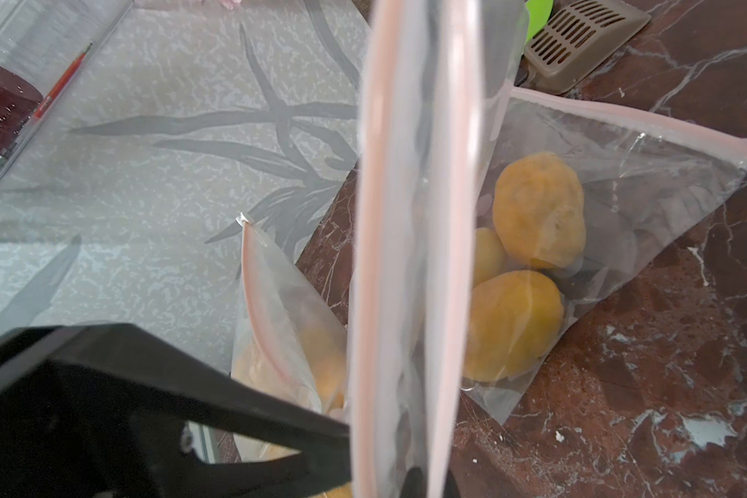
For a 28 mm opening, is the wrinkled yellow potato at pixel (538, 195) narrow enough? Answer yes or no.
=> no
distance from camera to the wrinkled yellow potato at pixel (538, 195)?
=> The camera's distance to the wrinkled yellow potato at pixel (538, 195) comes out to 257 mm.
